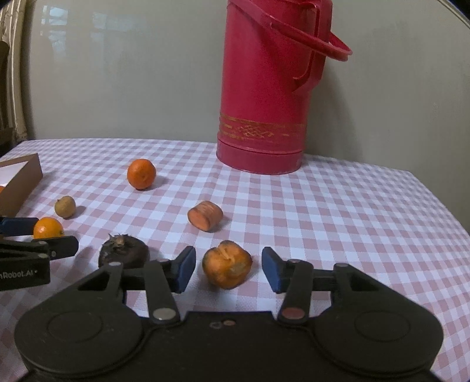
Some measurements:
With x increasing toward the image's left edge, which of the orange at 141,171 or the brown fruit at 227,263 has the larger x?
the orange

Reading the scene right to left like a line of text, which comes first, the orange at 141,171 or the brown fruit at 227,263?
the brown fruit

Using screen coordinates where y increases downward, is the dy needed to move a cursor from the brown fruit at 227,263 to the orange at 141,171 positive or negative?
negative

